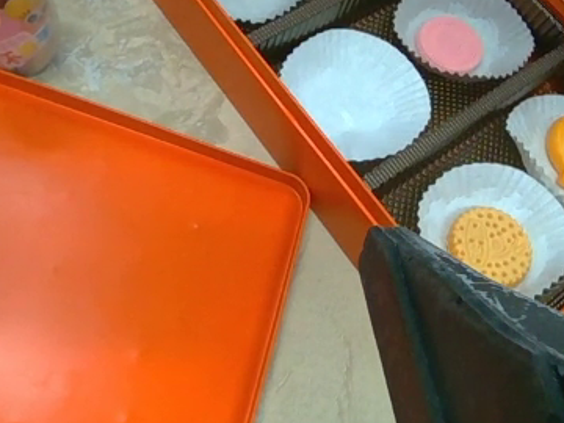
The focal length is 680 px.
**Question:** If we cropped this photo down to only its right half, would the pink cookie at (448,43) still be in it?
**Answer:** yes

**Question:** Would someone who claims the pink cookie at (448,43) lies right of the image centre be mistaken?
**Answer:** no

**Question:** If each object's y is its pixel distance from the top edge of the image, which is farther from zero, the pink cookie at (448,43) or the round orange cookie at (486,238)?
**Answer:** the round orange cookie

